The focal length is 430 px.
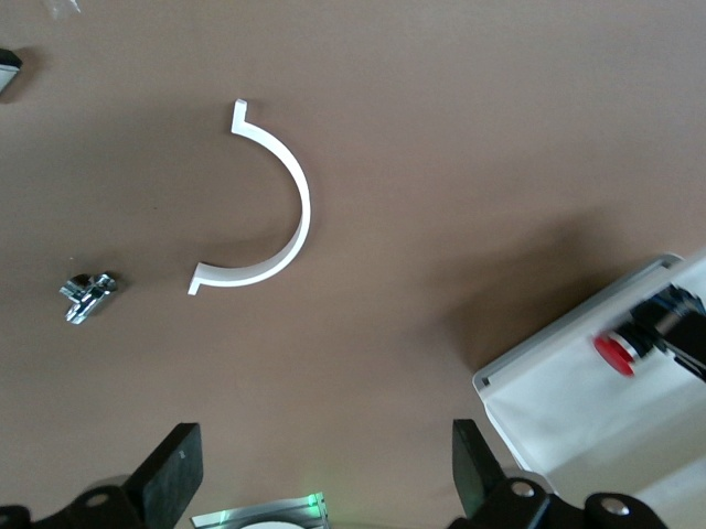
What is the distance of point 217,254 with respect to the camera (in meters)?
0.43

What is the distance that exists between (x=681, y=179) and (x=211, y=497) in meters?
0.72

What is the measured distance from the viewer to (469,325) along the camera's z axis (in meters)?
0.52

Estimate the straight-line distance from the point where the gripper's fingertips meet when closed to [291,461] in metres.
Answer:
0.48

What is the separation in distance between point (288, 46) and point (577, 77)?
26.9 centimetres

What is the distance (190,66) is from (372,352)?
0.35 metres

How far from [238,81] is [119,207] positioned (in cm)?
16.4

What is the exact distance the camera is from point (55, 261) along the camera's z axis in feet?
1.36

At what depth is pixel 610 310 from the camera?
0.49m

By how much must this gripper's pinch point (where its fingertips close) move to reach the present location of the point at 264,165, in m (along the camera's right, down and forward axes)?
(-0.076, -0.159, 0.236)

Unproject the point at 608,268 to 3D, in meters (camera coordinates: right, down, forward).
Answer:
(0.301, -0.001, 0.507)

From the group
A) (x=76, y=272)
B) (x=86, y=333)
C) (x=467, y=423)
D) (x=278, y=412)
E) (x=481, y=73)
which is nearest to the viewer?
(x=467, y=423)

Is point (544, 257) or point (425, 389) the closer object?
point (544, 257)

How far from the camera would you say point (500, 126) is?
0.41 meters

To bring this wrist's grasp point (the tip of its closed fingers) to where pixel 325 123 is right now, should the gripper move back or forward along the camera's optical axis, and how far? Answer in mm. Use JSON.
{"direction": "forward", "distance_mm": 226}

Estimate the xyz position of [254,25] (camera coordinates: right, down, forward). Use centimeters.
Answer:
(-8.3, -19.9, 34.7)

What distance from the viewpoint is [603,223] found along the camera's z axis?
1.564 ft

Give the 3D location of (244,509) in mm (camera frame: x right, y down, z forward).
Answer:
(-165, 355, 626)

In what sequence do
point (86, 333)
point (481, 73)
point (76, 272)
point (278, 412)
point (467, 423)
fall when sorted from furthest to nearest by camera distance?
point (278, 412)
point (86, 333)
point (76, 272)
point (481, 73)
point (467, 423)

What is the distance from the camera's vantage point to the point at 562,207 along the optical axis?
0.46 meters

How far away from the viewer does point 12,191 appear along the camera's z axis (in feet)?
1.25

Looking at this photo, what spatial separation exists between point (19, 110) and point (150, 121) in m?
0.10

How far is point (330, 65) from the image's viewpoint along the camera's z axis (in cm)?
36.8

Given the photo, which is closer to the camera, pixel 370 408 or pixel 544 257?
pixel 544 257

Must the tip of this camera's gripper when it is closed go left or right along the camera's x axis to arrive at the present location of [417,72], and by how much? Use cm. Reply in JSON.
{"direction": "right", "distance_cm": 6.5}

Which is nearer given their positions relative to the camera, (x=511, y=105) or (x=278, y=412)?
(x=511, y=105)

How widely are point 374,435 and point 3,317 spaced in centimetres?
45.4
